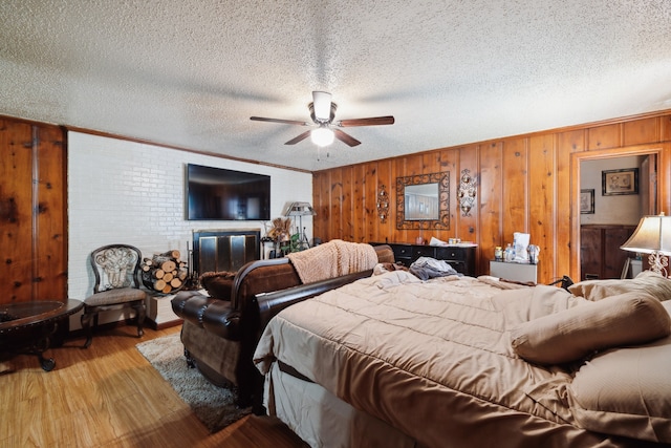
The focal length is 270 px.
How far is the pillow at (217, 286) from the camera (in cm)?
213.1
